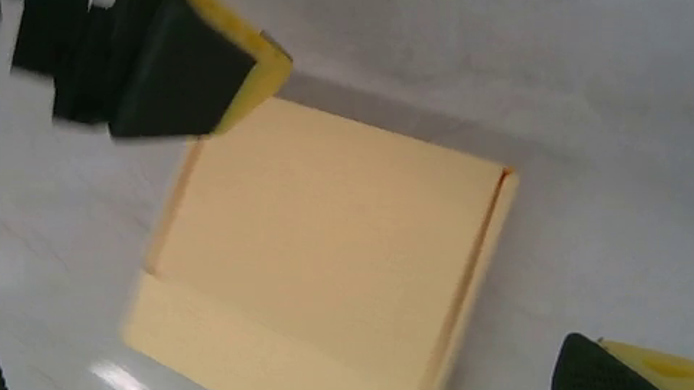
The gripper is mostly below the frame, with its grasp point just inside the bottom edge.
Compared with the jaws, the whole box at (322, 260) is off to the right.
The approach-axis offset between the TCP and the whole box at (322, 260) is 13.9 cm.
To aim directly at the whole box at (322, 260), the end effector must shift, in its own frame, down.
